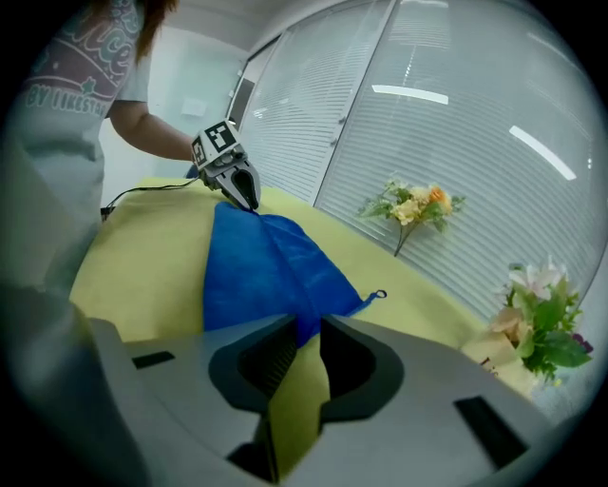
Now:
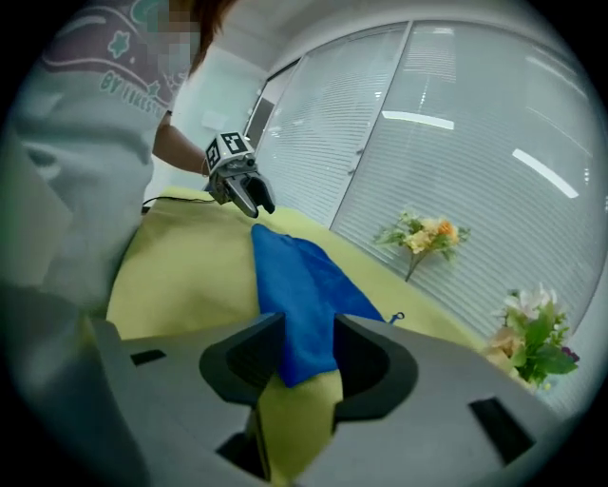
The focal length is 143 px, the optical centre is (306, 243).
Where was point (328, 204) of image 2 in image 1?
[311, 180]
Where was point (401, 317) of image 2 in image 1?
[382, 295]
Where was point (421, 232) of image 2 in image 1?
[409, 201]
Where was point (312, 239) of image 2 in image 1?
[289, 216]
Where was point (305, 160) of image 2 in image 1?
[286, 136]
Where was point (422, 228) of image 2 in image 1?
[410, 197]
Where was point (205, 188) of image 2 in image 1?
[187, 175]
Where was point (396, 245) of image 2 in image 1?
[383, 218]
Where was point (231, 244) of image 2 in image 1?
[191, 224]
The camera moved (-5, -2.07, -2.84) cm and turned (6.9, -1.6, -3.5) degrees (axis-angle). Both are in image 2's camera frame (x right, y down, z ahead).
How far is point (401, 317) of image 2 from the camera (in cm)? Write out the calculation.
In image 1: (382, 295)
Lens distortion: too large to triangulate
Depth by eye ≈ 21.8 cm
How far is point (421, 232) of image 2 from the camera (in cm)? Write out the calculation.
In image 1: (409, 201)
Lens distortion: too large to triangulate
Depth by eye ≈ 34.0 cm
